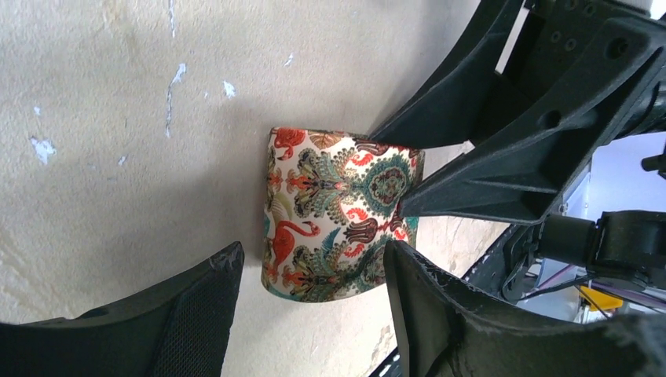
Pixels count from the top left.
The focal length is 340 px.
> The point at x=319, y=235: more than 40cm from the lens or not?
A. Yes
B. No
B
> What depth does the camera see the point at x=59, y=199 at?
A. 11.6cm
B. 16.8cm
A
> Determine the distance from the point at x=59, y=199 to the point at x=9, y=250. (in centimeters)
2.1cm
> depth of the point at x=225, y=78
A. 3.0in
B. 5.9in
B
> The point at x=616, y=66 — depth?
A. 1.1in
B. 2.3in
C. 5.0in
C
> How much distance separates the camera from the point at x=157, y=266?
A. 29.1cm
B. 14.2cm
B
